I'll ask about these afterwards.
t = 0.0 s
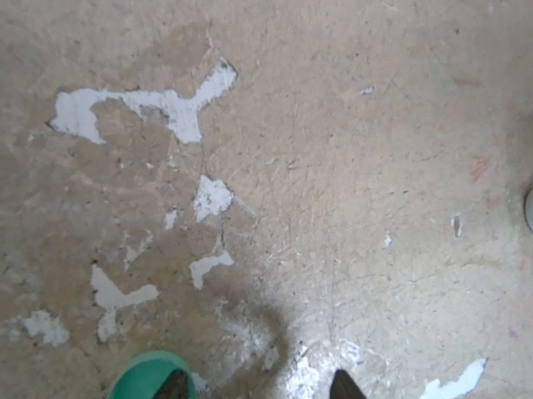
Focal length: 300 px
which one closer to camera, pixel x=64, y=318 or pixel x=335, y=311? The closer one is pixel x=64, y=318.
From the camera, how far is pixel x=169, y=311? Maybe 0.099 m.
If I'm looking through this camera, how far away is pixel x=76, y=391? Looks like 0.089 m.
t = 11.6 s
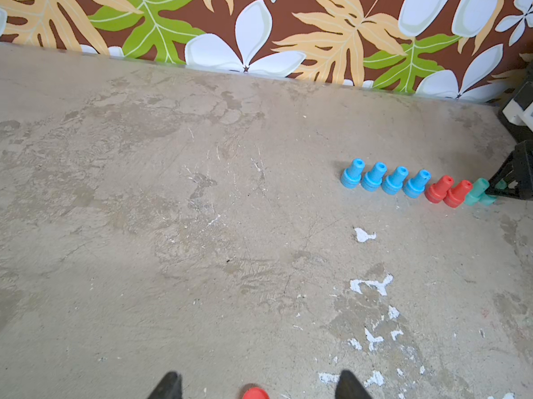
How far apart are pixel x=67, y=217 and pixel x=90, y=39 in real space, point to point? It's about 0.351 m.
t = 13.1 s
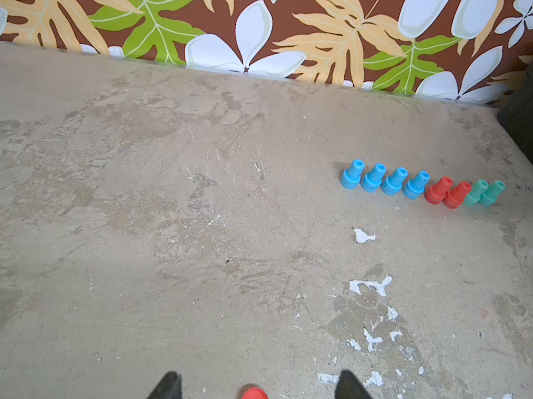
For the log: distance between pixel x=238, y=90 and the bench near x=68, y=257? It's about 0.363 m.
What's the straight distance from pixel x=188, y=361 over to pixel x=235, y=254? Straight line: 0.116 m.
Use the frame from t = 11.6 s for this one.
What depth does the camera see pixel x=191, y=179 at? 0.396 m from the camera.
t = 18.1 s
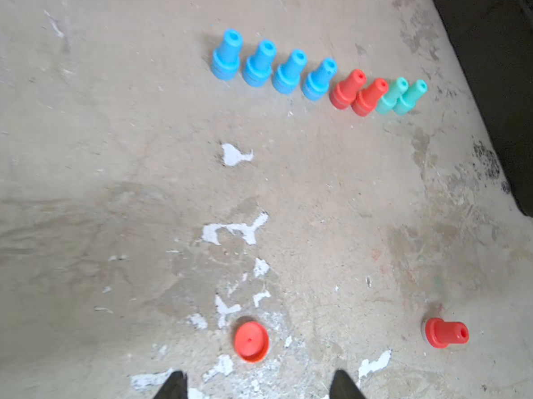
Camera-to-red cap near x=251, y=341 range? Close to 0.222 m.
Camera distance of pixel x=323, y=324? Looks like 0.252 m.
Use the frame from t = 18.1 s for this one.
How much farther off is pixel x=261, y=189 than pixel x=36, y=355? Roughly 0.102 m.
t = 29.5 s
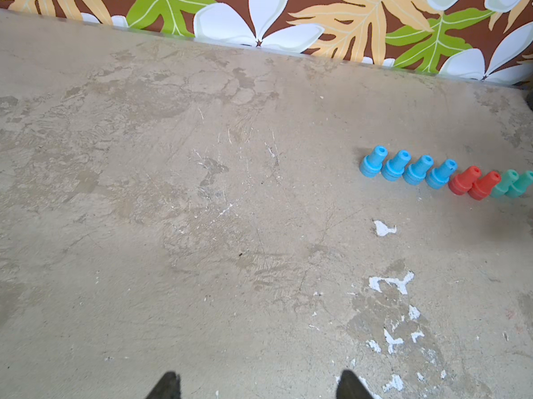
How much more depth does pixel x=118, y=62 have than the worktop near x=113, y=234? Something like 0.137 m.
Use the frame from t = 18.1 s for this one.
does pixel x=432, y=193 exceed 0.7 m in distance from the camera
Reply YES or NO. NO
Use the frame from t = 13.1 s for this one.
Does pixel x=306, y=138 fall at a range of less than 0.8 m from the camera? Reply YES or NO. YES
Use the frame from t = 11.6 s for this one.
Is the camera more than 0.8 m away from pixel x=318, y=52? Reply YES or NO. NO
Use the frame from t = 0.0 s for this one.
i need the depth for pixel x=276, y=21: It's roughly 0.121 m from the lens.
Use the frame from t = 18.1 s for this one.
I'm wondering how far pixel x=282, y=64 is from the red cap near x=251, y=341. Around 0.249 m, point to point.
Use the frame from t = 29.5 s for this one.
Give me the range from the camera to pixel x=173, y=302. Roughly 0.277 m from the viewpoint.
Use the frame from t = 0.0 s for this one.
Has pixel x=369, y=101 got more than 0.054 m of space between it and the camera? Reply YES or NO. YES
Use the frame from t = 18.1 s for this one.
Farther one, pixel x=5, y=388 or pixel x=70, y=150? Pixel x=70, y=150 lies farther out.
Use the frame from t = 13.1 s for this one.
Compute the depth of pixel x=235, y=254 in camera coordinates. It's 0.344 m away.
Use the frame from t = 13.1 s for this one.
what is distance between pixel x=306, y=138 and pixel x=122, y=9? ~0.356 m
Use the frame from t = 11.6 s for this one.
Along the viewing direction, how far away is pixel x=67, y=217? 0.328 m from the camera.
